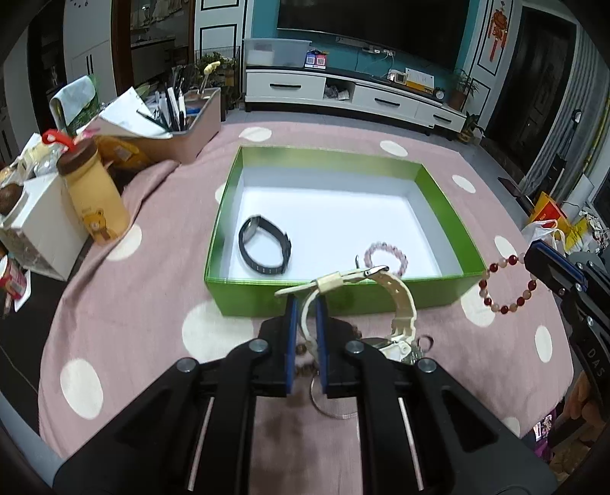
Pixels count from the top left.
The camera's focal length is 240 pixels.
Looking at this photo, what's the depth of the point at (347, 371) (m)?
0.069 m
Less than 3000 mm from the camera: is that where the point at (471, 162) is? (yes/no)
yes
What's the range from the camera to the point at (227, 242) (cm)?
23.3 cm
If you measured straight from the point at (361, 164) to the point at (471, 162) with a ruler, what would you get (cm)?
214.9 cm
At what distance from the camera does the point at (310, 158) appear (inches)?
12.2 in
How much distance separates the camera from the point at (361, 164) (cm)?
32.1 cm
